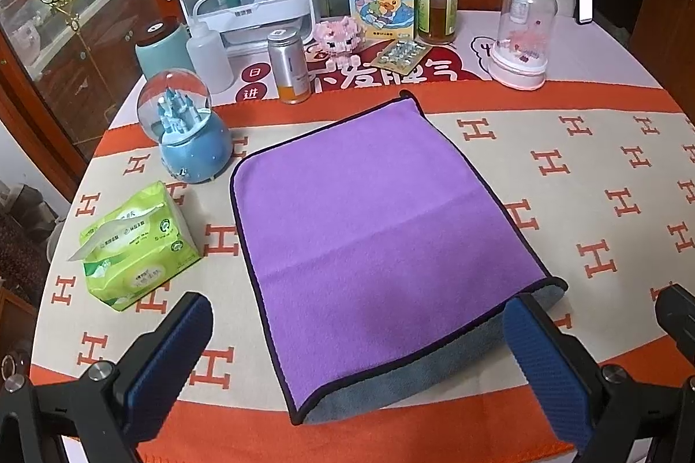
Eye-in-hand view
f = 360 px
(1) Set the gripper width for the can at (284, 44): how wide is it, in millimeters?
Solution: It's about 50 mm across.
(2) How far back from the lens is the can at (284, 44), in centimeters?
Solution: I'd estimate 45.5 cm.
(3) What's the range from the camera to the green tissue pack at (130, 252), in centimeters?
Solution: 31.9 cm, roughly.
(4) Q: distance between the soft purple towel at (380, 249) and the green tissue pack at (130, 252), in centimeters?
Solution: About 26.8 cm apart.
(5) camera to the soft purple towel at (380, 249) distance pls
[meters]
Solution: 0.367 m from the camera.
